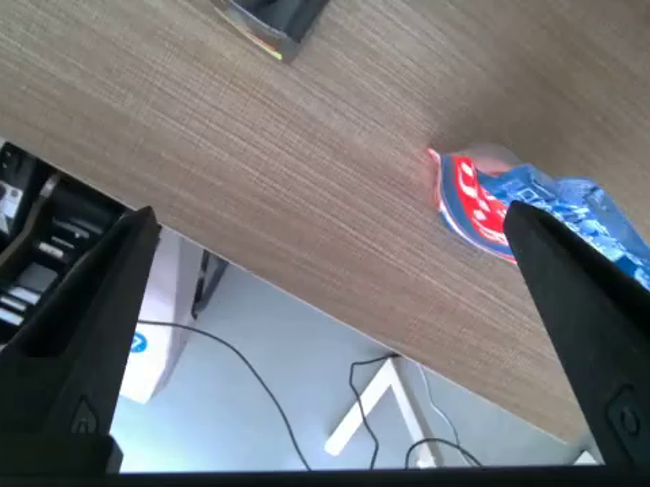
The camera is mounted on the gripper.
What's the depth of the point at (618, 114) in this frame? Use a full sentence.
In camera coordinates, the point at (618, 114) has a depth of 32.2 cm.
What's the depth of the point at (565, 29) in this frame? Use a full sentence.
In camera coordinates, the point at (565, 29) has a depth of 30.3 cm.
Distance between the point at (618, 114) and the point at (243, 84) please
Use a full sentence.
The real-world distance between the point at (618, 114) and the point at (243, 84) is approximately 26.1 cm.
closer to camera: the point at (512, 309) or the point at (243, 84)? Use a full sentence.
Looking at the point at (512, 309) and the point at (243, 84), the camera sits closer to the point at (243, 84).
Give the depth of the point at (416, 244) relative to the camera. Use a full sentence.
The depth of the point at (416, 244) is 33.4 cm.
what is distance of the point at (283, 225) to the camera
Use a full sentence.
Relative to the camera, the point at (283, 225) sits at a depth of 31.8 cm.
